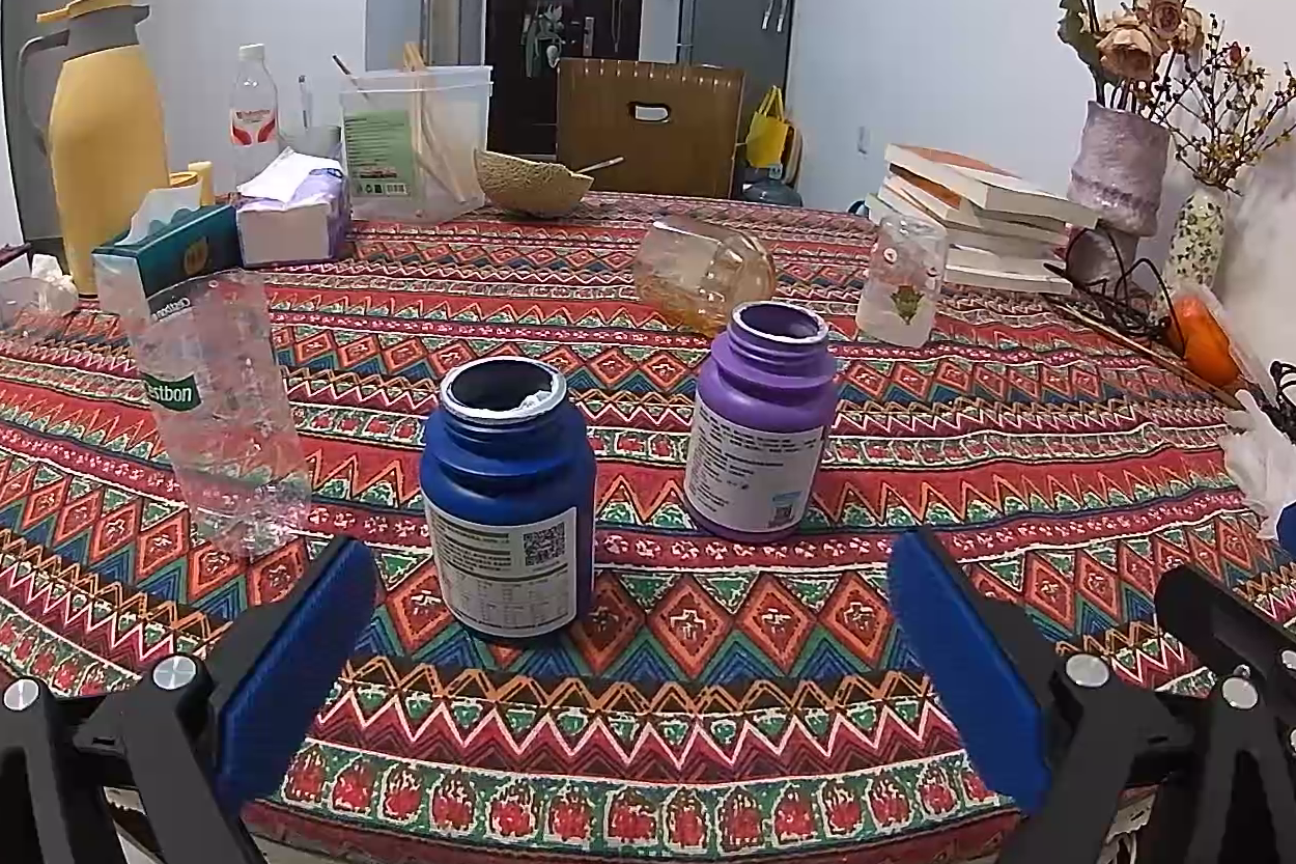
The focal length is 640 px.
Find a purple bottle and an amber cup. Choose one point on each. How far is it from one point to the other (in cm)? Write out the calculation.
Purple bottle: at (762, 420), depth ≈ 25.2 cm
Amber cup: at (707, 275), depth ≈ 44.0 cm
Offset across the image ≈ 8.2 cm
Depth offset = 44.0 - 25.2 = 18.8 cm
Straight-line distance = sqrt(offset across the image^2 + depth offset^2) = sqrt(8.2^2 + 18.8^2) = 20.5 cm
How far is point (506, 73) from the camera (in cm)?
454.2
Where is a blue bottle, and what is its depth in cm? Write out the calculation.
Location: (508, 498)
Opposite edges: (423, 498), (594, 498)
Size in pixels = 594 - 423 = 171 px
Actual size ≈ 5.7 cm
Distance from the camera = focal length * actual size / size in pixels = 640 * 5.7 / 171 = 21.3 cm
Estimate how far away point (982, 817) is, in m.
0.154
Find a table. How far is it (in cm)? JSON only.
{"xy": [638, 742], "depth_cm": 19.1}
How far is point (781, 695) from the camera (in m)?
0.208
